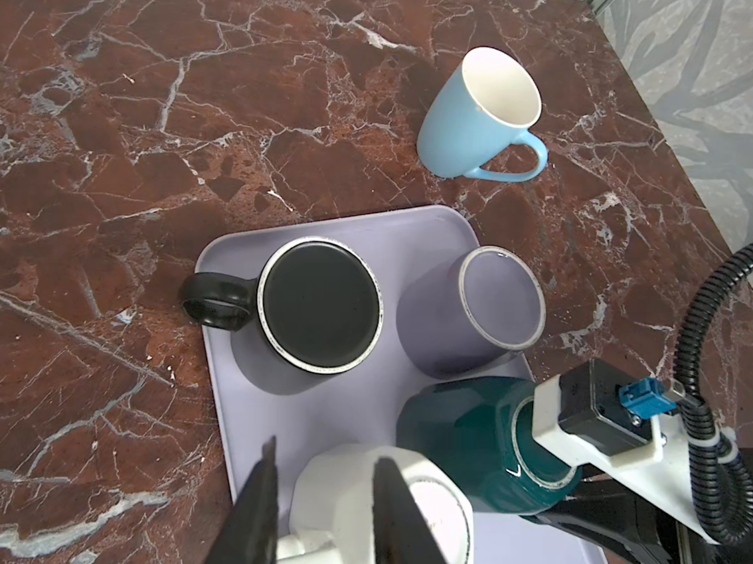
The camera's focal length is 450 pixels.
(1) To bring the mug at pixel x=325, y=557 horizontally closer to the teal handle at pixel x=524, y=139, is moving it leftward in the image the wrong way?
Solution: Yes
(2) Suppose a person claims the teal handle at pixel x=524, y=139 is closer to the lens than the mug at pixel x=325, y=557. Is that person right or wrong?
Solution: Wrong
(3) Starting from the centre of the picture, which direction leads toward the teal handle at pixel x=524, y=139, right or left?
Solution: Right
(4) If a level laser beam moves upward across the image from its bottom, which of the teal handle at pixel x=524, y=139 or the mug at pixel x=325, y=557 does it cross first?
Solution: The mug
